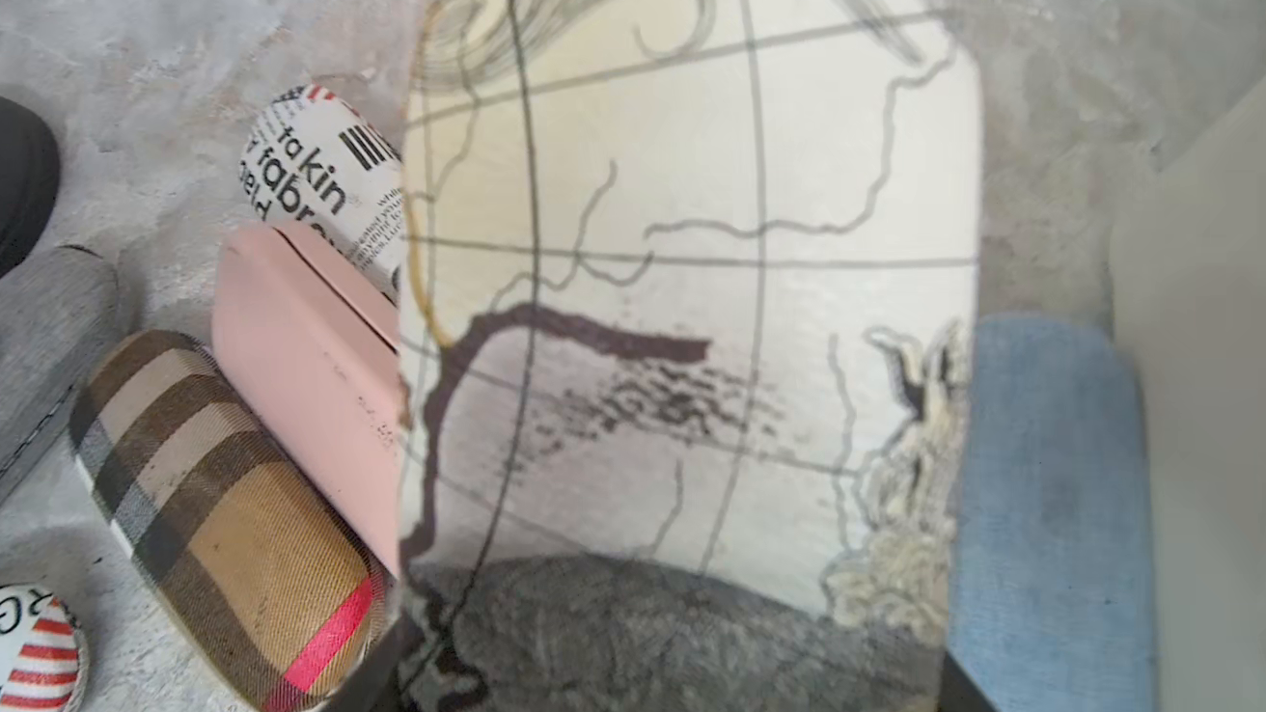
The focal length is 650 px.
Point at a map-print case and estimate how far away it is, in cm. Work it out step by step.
Location: (686, 249)
Opposite edges: (400, 323), (967, 357)
Apparent span = sqrt((967 - 400)^2 + (357 - 323)^2) = 568 px
Real span ≈ 5.8 cm
Distance from the camera = focal length * real span / apparent span = 650 * 5.8 / 568 = 6.6 cm
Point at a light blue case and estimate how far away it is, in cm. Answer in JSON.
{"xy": [1048, 500], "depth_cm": 20.8}
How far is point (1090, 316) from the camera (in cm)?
25.7
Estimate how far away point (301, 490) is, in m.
0.245
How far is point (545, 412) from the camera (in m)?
0.066
